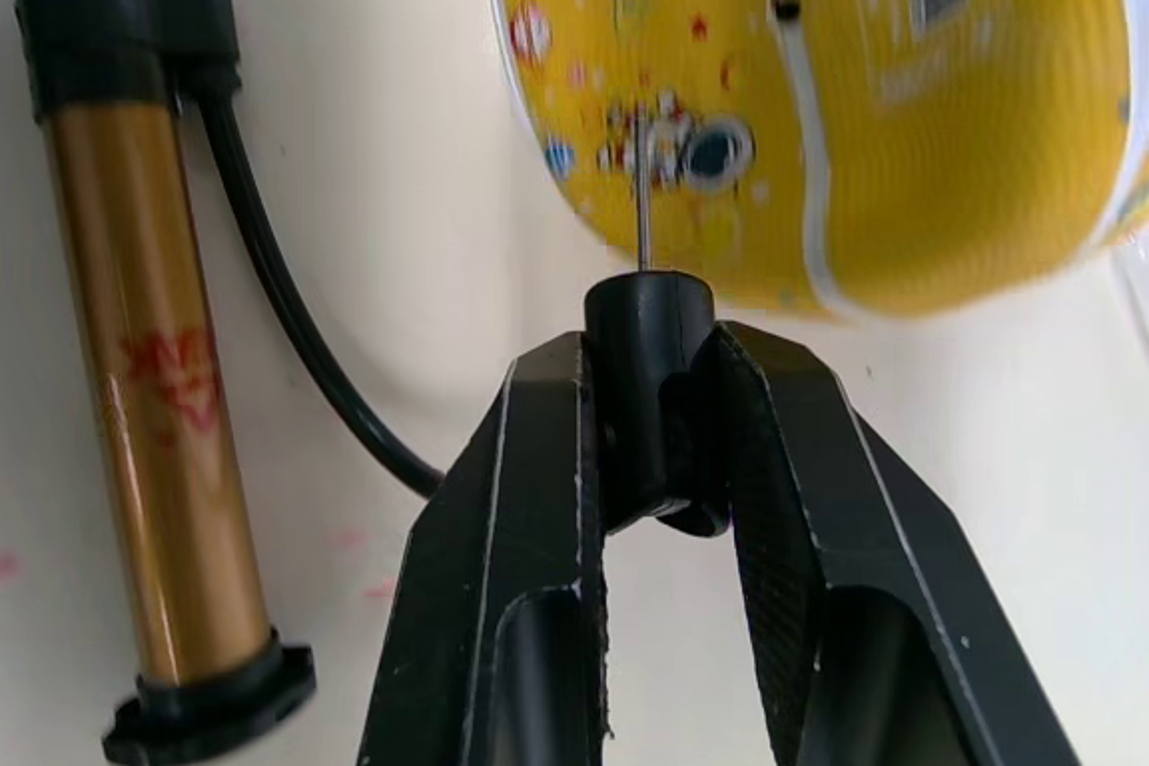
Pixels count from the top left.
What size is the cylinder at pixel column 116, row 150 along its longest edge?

121 mm

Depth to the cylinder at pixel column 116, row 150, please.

159 mm

